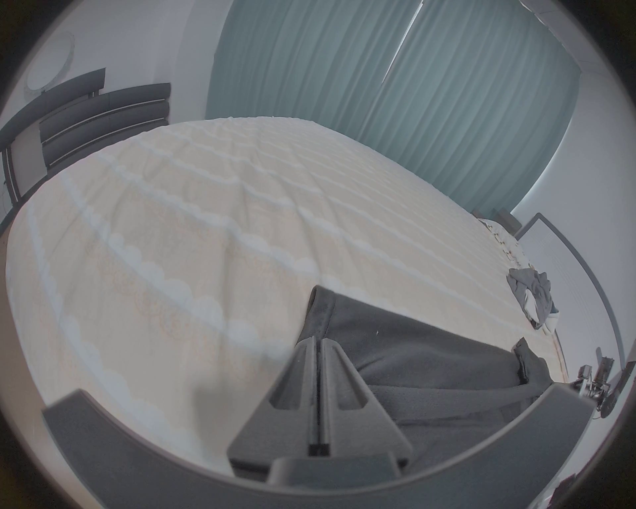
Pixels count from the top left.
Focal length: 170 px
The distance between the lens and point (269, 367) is 94 mm.
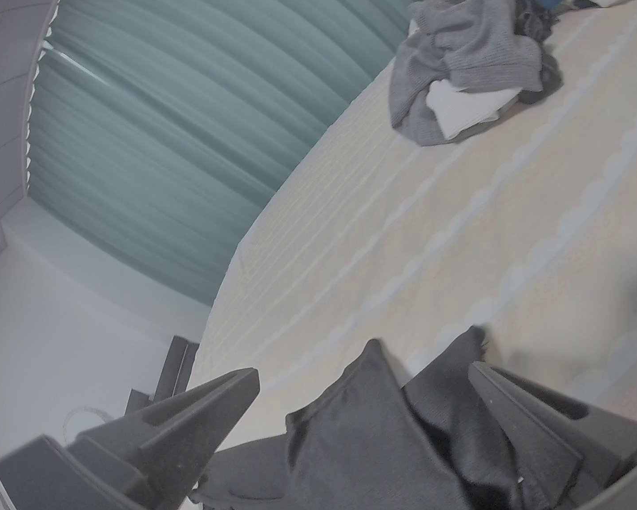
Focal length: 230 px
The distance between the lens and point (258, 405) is 306 mm.
